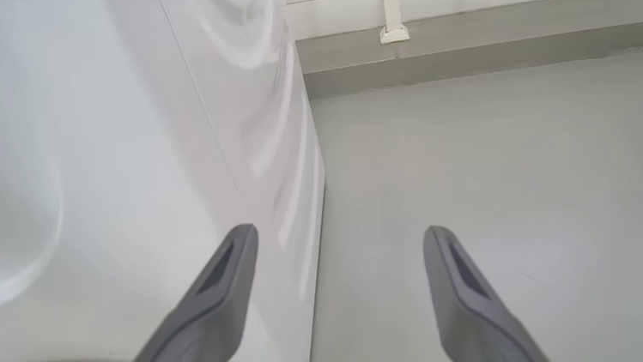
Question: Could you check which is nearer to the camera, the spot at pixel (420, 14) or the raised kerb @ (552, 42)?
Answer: The raised kerb @ (552, 42).

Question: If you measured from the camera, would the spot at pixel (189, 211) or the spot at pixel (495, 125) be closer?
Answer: I'd say the spot at pixel (189, 211).

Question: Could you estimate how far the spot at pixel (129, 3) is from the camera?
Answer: I'd estimate 0.227m.

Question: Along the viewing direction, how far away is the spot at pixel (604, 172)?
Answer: Somewhere near 0.678m.

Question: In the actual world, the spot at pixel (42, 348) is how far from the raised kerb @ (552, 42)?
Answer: Best guess: 1.103m.

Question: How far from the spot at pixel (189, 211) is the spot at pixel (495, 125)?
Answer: I get 0.719m.

